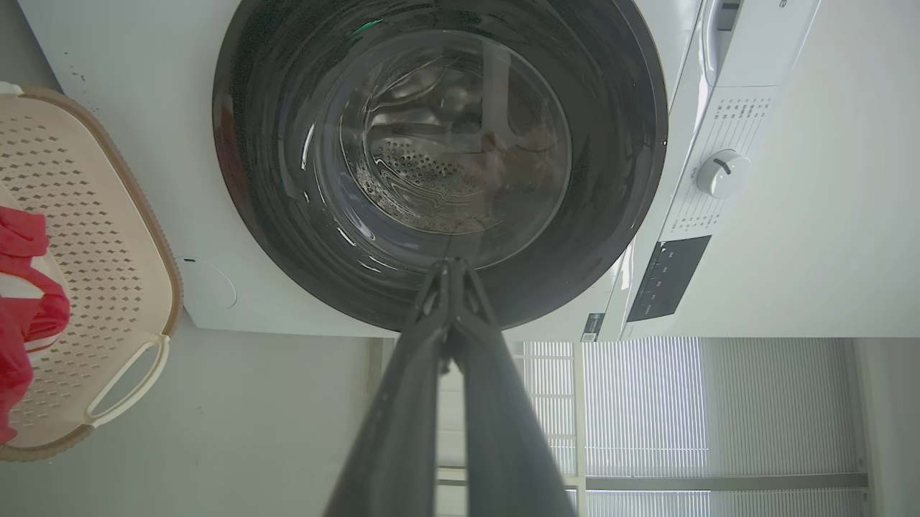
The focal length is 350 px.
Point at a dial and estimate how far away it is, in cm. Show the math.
Pixel: (723, 174)
Edges: (711, 195), (736, 152)
Apparent size = √((736 - 711)² + (195 - 152)²) = 50 px
True size ≈ 5.8 cm
Depth = focal length × true size / apparent size = 350 × 5.8 / 50 = 40.6 cm
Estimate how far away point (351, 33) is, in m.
0.342
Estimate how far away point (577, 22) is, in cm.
31.6
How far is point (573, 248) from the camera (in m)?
0.452
